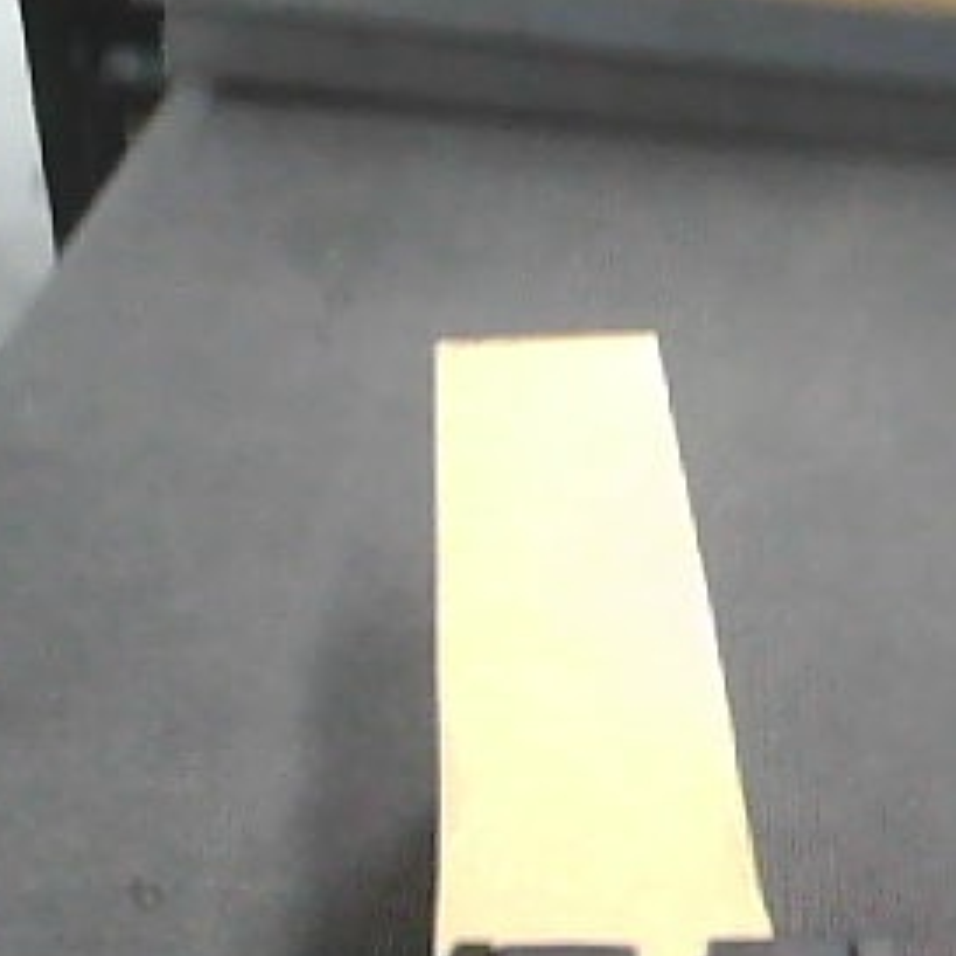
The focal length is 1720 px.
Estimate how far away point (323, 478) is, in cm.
61.0
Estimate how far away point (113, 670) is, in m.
0.52
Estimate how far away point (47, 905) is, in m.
0.45
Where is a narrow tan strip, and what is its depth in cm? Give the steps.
Position in the image: (590, 779)
Edges: (439, 686), (723, 686)
Apparent span = 723 - 439 = 284 px
Real span ≈ 5.5 cm
Distance from the camera = focal length × real span / apparent span = 1720 × 5.5 / 284 = 33.3 cm
